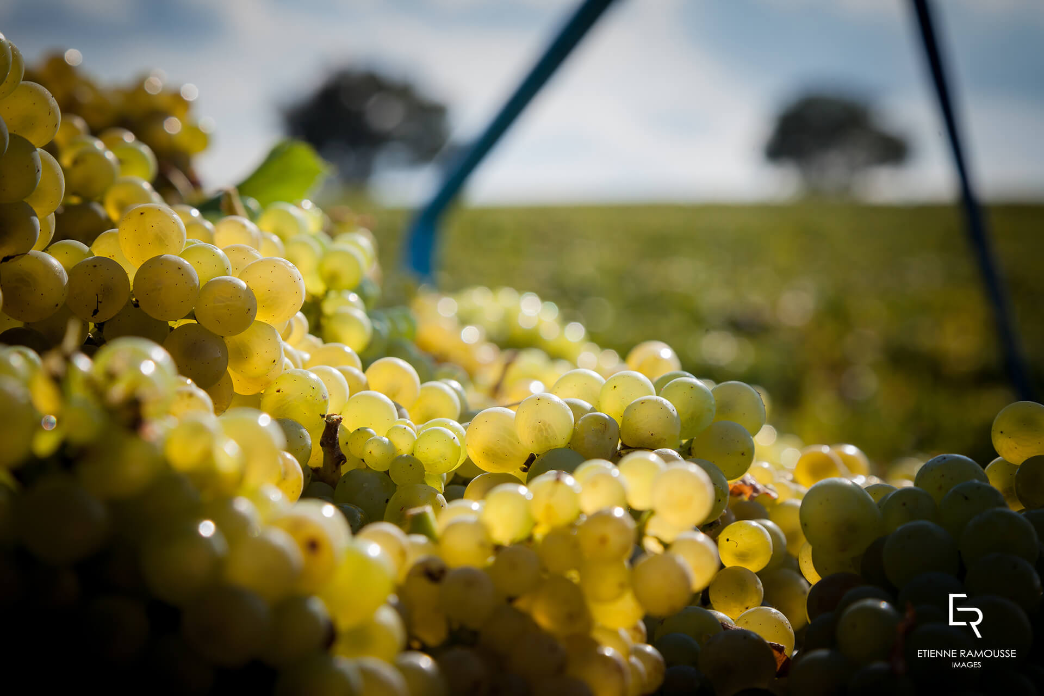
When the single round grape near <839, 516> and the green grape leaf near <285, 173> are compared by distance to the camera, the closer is the single round grape.
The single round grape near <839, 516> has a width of 15 mm.
